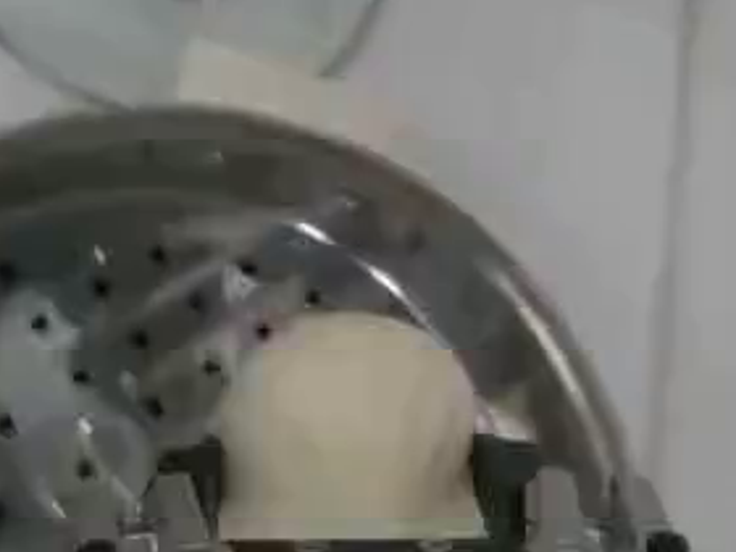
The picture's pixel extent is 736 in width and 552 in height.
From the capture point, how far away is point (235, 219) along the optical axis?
11.17 inches

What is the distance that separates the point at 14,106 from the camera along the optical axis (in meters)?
0.453

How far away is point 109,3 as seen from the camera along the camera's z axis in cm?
48.4

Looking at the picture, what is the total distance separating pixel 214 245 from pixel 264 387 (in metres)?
0.099

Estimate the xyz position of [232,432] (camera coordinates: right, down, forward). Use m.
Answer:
(-0.031, 0.035, 0.192)

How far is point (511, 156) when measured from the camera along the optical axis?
1.858ft

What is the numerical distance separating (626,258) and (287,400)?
437 mm

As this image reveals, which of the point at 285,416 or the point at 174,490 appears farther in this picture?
the point at 285,416

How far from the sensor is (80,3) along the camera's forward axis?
47.8cm

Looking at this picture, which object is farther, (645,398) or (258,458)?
(645,398)

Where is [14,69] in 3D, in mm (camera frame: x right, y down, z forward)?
(-195, -113, 457)

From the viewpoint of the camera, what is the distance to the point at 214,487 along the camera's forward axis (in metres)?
0.177

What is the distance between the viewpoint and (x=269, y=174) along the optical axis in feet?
0.896

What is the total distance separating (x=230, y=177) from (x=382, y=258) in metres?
0.059

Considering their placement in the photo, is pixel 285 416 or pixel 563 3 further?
pixel 563 3

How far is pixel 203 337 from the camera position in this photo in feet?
0.926

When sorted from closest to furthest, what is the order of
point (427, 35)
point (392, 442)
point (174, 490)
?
point (174, 490), point (392, 442), point (427, 35)

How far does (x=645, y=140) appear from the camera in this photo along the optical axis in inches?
24.00

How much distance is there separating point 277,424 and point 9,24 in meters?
0.368

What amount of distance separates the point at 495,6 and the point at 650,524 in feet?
1.626

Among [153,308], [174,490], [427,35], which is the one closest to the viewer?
[174,490]

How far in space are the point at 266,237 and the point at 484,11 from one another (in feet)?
1.173

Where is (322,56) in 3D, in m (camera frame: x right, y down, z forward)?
(-0.029, -0.136, 0.530)
